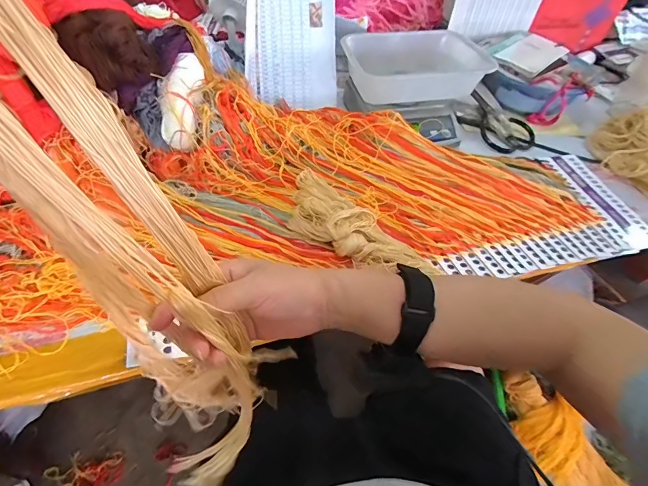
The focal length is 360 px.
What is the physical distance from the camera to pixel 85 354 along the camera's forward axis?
44.4 cm

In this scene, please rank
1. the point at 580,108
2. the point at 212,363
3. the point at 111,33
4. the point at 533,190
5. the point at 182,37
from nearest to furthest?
the point at 212,363
the point at 111,33
the point at 182,37
the point at 533,190
the point at 580,108

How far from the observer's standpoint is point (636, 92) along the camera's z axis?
3.119 ft

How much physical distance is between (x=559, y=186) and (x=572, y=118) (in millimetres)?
298

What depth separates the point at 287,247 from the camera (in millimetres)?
556

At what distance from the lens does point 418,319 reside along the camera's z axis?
0.315m

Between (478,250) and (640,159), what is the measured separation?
412 mm

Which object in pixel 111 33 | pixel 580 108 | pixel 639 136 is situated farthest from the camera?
pixel 580 108

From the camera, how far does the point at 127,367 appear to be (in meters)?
0.439

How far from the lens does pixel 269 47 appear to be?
0.731 meters

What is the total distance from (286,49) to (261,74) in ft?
0.234

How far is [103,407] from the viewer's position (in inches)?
36.64

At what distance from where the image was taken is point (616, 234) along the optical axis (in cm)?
65.0

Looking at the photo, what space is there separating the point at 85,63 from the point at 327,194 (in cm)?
42.2

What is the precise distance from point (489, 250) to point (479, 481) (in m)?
0.322

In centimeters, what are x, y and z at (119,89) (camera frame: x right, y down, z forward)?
(-32.5, -24.2, 54.9)

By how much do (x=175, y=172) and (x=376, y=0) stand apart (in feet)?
2.508

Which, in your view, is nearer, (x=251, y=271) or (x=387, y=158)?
(x=251, y=271)

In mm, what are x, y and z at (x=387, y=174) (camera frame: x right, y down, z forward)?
(110, -122, 664)

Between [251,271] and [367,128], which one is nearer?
[251,271]

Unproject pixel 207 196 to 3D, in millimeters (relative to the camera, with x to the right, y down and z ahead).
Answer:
(-197, -77, 594)

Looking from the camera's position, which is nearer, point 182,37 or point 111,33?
point 111,33

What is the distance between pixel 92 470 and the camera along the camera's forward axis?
87.2 centimetres
